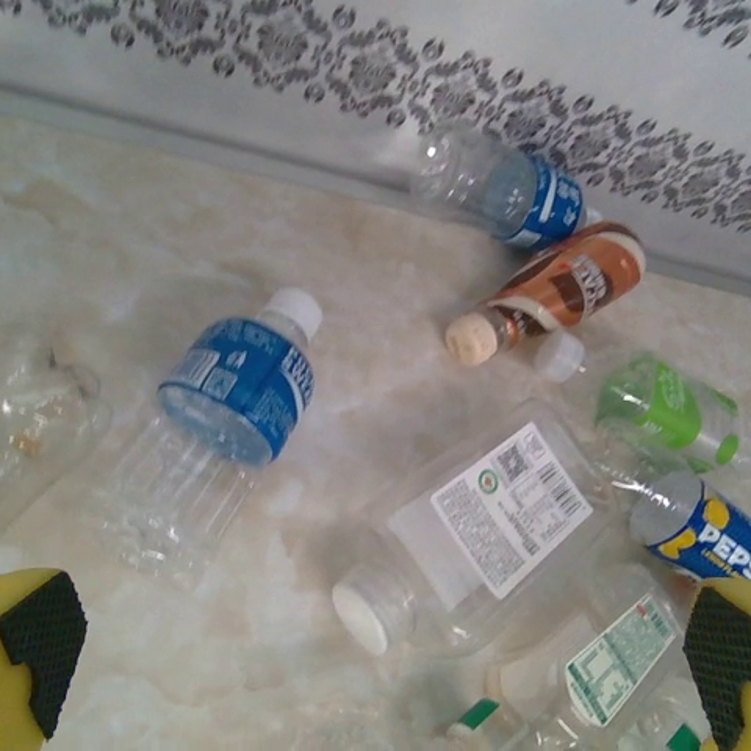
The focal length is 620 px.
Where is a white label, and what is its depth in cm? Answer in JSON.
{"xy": [515, 504], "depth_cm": 32.4}
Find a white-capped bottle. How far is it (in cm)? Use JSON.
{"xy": [476, 535], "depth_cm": 30.6}
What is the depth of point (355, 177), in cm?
45.3
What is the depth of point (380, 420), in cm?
37.2
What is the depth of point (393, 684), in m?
0.310
